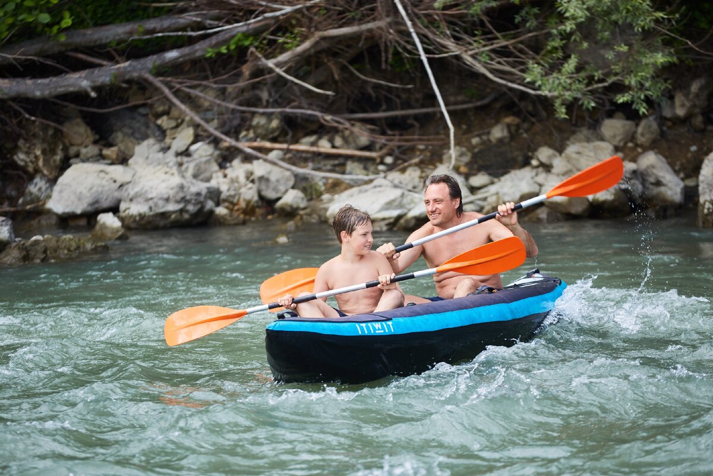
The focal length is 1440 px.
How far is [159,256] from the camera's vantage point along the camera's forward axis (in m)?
15.3

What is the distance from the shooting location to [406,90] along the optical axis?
71.6 feet

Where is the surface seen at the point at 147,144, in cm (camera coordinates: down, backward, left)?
(-139, -2134, 311)

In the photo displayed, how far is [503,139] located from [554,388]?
14068mm

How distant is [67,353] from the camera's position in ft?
28.2

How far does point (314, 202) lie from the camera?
782 inches

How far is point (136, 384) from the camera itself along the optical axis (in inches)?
289

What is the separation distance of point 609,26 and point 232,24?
592 cm

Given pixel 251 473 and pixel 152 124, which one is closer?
pixel 251 473

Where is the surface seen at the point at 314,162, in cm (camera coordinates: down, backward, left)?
(-111, -2108, 62)

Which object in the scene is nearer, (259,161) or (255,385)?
(255,385)

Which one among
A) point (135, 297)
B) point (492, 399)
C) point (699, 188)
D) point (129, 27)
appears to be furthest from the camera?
point (129, 27)

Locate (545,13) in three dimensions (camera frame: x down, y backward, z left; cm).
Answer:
(-282, -1806, -237)

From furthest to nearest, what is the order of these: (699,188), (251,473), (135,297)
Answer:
(699,188), (135,297), (251,473)

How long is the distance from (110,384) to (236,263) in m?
7.48

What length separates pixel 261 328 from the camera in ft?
33.0

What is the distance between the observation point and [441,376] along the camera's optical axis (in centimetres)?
708

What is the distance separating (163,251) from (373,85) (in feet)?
21.8

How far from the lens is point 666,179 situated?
17.3m

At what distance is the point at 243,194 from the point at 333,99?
2.66 meters

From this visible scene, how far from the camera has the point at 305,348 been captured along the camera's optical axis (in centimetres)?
657

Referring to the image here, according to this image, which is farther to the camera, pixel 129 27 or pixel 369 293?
pixel 129 27

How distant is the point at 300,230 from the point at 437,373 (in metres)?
11.0
